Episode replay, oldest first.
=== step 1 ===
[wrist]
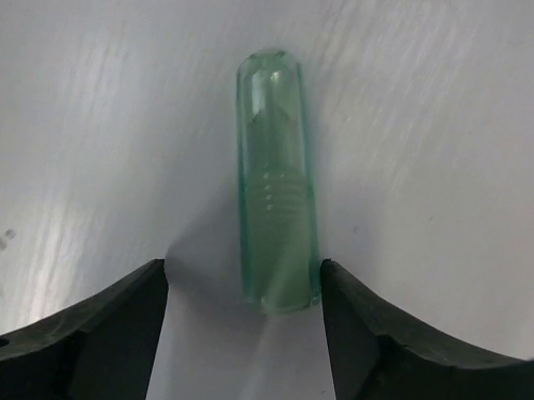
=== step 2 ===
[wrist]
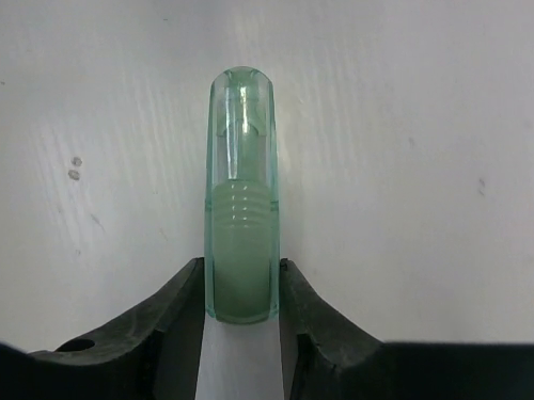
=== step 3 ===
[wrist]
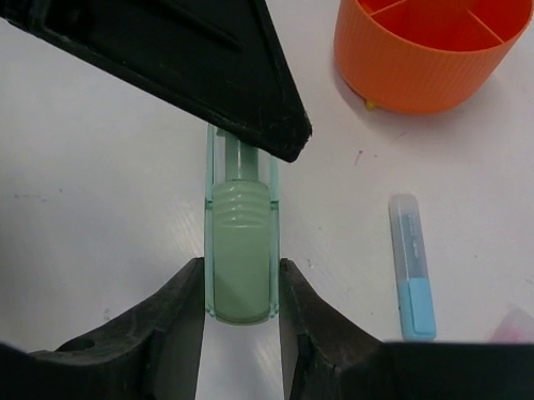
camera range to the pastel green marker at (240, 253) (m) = 0.14
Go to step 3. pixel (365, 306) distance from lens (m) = 0.32
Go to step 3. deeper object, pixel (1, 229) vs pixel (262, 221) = pixel (1, 229)
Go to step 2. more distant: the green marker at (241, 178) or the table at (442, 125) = table
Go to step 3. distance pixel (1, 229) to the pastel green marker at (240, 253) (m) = 0.28
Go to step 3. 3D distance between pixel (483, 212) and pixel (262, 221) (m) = 0.29
